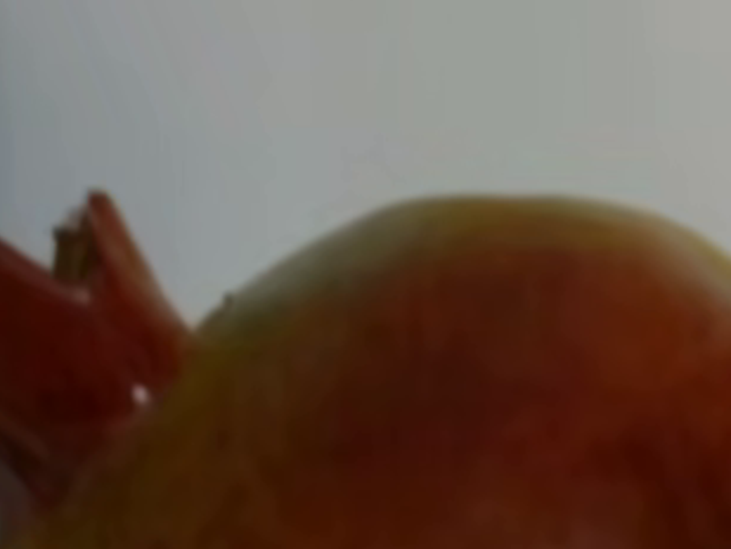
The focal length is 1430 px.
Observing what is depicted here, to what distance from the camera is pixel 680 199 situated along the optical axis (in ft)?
0.626

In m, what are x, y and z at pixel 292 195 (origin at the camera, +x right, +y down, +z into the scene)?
(-0.010, -0.011, 0.197)

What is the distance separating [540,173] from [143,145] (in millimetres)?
54

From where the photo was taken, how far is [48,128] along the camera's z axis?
0.660 ft

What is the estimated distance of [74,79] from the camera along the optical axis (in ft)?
0.660

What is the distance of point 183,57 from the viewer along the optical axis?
20.0cm

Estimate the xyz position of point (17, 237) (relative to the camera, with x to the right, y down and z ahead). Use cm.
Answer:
(-4.7, -0.5, 20.0)

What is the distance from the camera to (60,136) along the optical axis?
20.1 cm

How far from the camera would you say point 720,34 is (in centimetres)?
19.2

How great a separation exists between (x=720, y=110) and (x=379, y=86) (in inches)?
1.83

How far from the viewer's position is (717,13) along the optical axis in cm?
19.2

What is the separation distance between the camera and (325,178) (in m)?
0.196

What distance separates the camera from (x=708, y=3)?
7.56 inches

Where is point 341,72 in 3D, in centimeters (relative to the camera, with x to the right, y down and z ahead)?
(-0.3, -2.8, 19.7)
